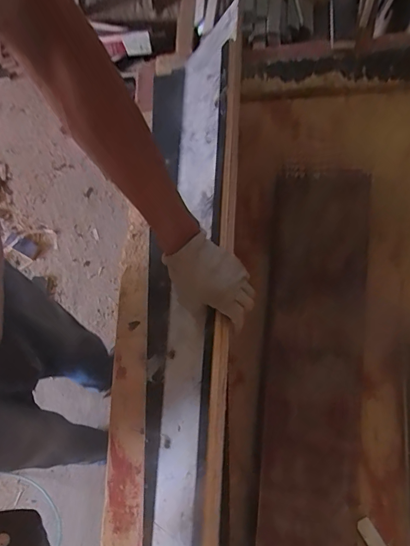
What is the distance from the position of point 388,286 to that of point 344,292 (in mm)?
152

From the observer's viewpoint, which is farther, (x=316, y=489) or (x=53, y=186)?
(x=53, y=186)

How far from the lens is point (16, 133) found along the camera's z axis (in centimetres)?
186.8

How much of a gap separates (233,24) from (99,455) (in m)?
0.95

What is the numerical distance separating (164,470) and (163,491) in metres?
0.03

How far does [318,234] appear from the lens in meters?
0.76

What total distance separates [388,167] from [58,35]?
656mm

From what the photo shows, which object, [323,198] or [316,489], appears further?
[323,198]

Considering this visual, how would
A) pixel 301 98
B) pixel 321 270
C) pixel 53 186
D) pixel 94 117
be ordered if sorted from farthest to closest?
pixel 53 186, pixel 301 98, pixel 321 270, pixel 94 117

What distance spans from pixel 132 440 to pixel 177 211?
1.365 feet

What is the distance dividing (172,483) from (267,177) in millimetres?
628

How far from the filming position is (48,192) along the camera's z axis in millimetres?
1723

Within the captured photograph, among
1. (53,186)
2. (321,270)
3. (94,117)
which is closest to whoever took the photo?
(94,117)

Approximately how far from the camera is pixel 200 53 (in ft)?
2.88

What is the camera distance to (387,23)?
4.653ft

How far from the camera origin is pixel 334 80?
98.0cm

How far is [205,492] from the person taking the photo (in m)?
0.46

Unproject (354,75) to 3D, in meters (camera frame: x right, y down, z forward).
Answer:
(0.302, -0.362, 0.971)

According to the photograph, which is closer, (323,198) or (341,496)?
(341,496)

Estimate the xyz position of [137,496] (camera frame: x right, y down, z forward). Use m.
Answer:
(-0.125, 0.414, 0.601)

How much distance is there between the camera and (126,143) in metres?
0.49

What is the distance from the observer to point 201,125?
808 millimetres

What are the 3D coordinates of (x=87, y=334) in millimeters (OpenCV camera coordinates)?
(-286, 160, 893)
